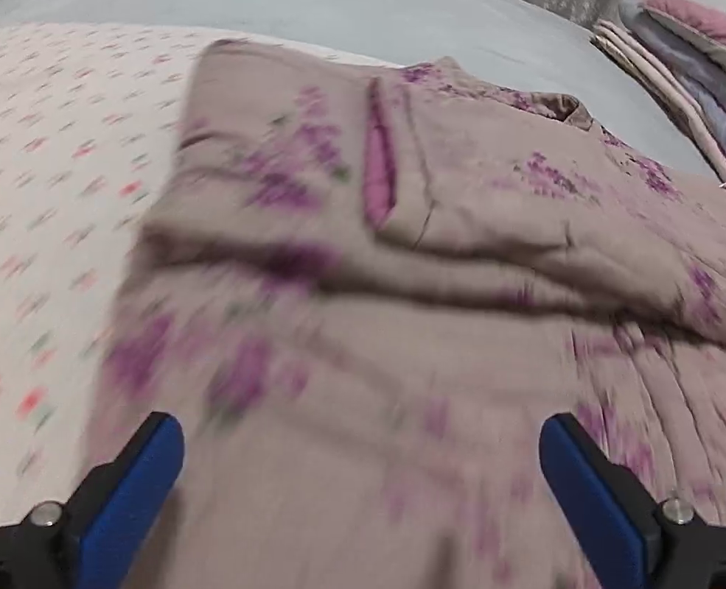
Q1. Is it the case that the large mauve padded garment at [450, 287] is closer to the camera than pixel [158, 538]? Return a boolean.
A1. False

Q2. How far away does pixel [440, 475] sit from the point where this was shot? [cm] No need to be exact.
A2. 17 centimeters.

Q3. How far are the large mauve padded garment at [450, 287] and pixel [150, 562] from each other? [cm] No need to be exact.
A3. 18 centimeters.

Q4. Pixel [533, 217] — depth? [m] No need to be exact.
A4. 0.24 meters.

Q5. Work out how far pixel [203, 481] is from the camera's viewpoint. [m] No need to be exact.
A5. 0.14 meters.

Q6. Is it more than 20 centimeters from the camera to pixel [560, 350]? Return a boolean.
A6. True

